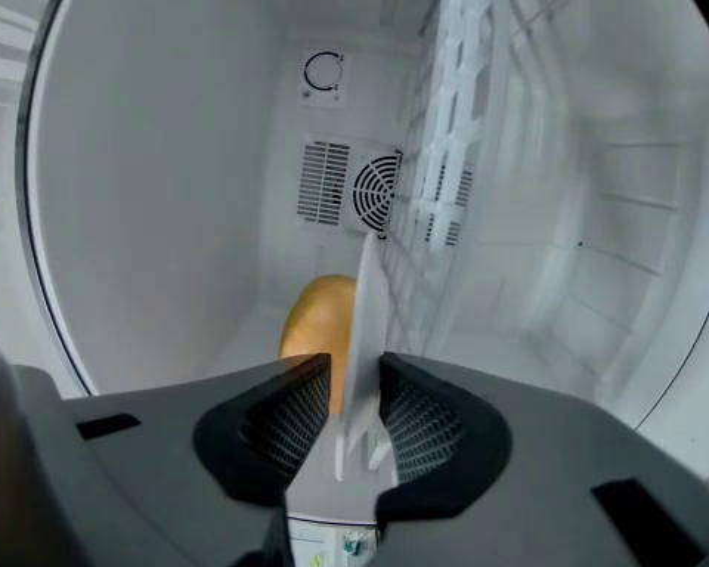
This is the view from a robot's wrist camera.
- Quick one: depth of the food near (318, 319)? A rough figure will do.
- 134 millimeters
- Quick one: depth of point (325, 155)? A rough figure will do.
- 202 millimeters
- Quick one: depth of point (228, 318)? A rough figure will do.
- 205 millimeters
- Quick one: depth of point (315, 349)? A rough figure will do.
- 133 millimeters
